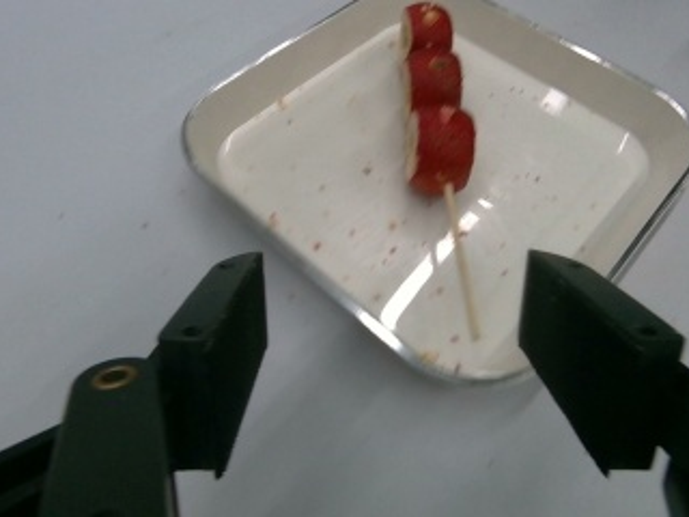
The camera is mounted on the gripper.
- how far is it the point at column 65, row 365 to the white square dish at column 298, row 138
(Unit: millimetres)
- 114 millimeters.
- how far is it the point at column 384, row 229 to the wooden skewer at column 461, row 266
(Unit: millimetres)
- 30 millimeters.
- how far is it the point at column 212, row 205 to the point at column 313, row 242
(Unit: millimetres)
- 42 millimeters.
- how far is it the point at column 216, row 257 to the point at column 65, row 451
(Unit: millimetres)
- 113 millimeters.
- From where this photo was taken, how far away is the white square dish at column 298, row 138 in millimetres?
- 187 millimeters.
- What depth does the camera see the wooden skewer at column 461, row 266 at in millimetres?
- 159 millimeters.
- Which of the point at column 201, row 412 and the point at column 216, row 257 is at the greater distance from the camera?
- The point at column 216, row 257.
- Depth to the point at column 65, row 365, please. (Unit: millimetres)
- 144 millimeters.
